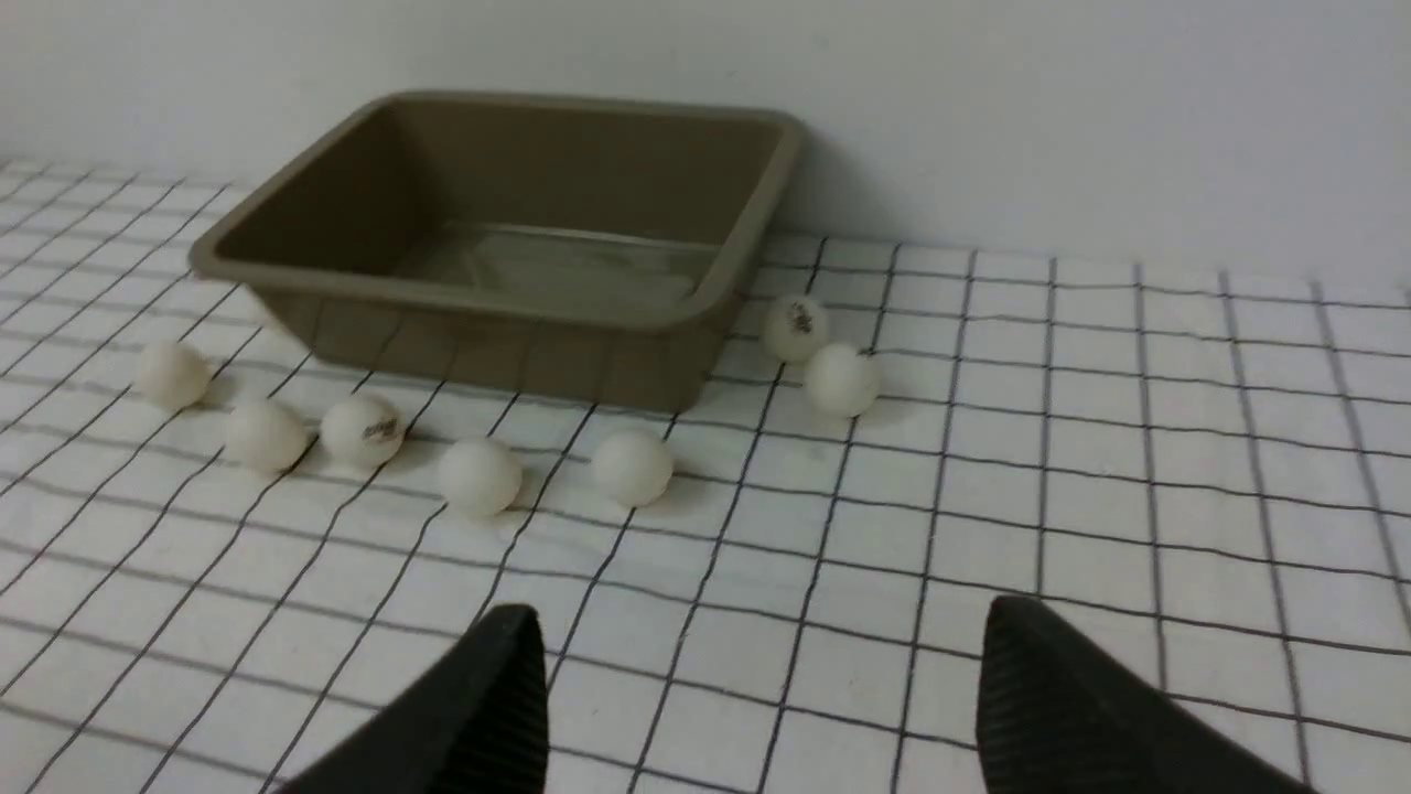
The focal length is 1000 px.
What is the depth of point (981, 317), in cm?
51.3
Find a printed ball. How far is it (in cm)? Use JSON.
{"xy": [359, 428], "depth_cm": 47.7}
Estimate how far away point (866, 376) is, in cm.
47.0
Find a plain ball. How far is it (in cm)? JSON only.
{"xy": [482, 475], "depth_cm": 45.1}
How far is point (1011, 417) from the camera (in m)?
0.46
